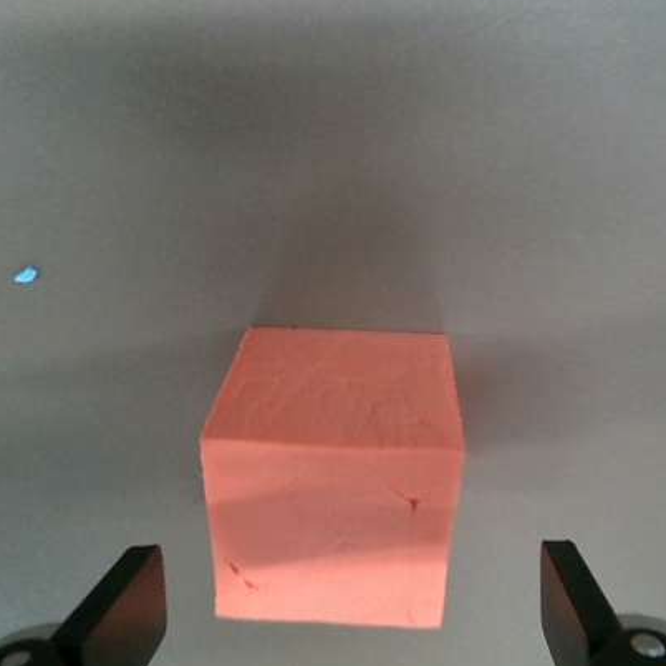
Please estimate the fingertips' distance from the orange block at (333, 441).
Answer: About 3.3 centimeters from the orange block at (333, 441).
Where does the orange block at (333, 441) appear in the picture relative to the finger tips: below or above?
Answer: In the picture, the orange block at (333, 441) is above the finger tips.
